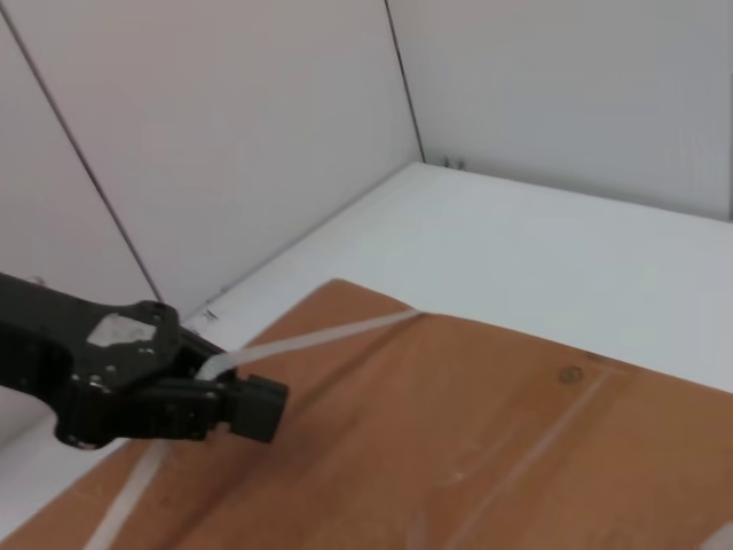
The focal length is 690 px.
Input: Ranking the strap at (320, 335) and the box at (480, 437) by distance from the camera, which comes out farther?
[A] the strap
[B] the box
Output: [A]
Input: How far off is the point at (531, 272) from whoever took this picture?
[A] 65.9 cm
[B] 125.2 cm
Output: [A]
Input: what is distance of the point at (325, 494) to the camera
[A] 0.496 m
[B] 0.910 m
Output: [A]
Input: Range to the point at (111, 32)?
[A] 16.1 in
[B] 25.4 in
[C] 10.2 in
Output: [B]
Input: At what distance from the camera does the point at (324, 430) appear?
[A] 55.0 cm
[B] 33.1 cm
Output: [A]
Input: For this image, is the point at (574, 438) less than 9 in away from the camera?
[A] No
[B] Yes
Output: [A]
